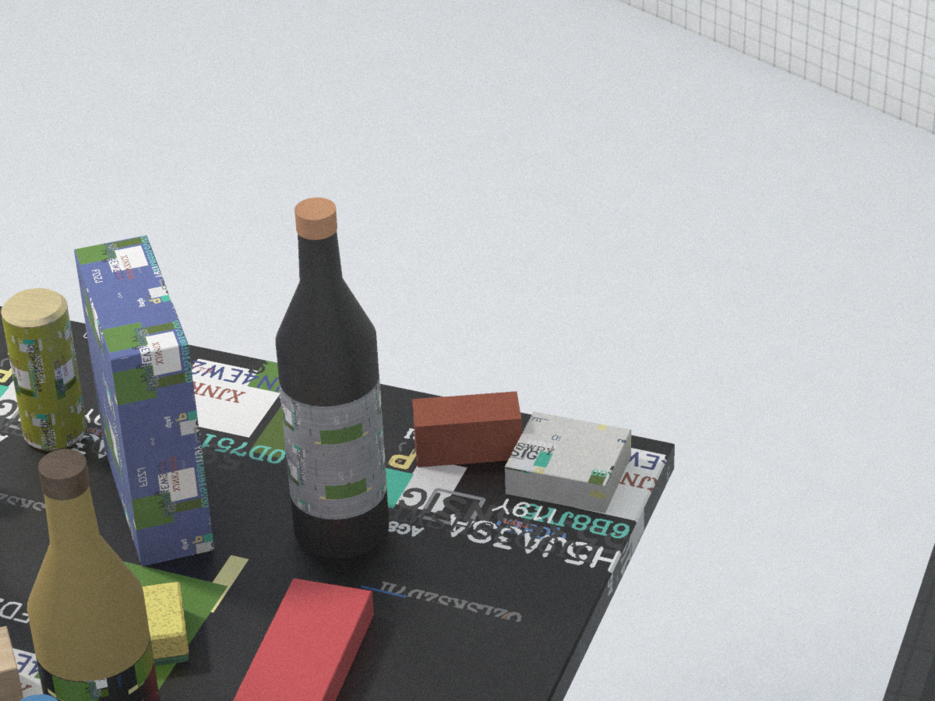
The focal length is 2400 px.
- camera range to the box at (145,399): 1.8 m
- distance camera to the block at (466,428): 1.9 m
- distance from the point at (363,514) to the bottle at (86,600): 0.4 m
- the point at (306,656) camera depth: 1.8 m
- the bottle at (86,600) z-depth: 1.5 m
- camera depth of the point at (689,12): 4.4 m
